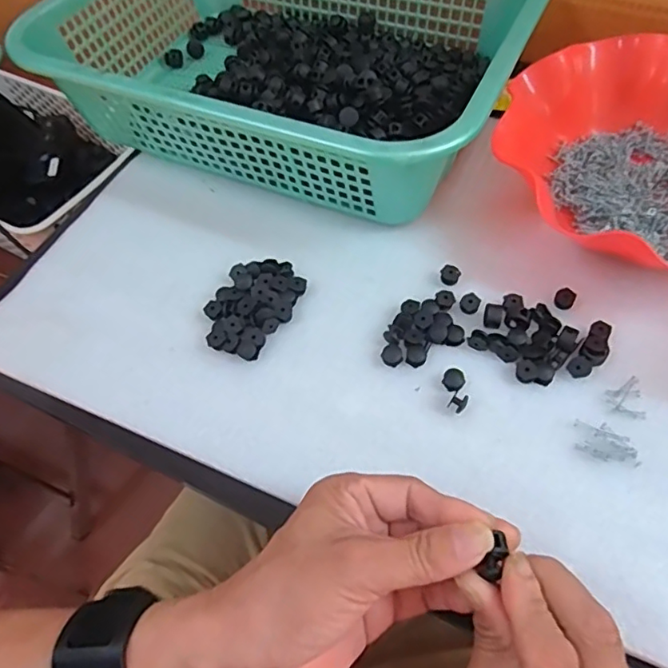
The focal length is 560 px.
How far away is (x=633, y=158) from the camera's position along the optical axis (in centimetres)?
44.4

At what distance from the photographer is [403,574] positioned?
0.245 metres

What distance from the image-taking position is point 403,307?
0.391 m

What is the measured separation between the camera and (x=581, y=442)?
13.26 inches

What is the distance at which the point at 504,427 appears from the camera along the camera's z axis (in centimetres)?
34.8

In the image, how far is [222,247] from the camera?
446 millimetres

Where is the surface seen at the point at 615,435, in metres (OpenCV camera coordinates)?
(0.167, 0.060, 0.333)

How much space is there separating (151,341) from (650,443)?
0.329 metres

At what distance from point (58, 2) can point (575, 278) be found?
1.558 feet

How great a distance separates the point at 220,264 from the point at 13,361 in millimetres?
159

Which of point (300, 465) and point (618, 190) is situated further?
point (618, 190)

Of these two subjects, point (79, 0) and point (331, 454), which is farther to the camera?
point (79, 0)

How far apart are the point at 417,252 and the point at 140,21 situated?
0.375 metres

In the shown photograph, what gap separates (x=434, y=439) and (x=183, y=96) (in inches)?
11.18

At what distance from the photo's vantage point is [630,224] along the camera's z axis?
0.400 metres

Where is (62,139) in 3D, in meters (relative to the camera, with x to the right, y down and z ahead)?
(-0.354, -0.255, 0.738)

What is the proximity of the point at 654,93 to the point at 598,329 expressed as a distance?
0.741 ft

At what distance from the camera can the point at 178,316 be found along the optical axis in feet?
1.352

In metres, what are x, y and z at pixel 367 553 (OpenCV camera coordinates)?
(0.014, 0.093, 0.245)

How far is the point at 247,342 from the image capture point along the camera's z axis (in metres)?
0.383

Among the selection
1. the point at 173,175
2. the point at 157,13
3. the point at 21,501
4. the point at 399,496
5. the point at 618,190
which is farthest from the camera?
the point at 21,501

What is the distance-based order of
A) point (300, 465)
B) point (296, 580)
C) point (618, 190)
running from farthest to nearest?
point (618, 190)
point (300, 465)
point (296, 580)

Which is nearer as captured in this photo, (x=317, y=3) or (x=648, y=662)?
(x=648, y=662)
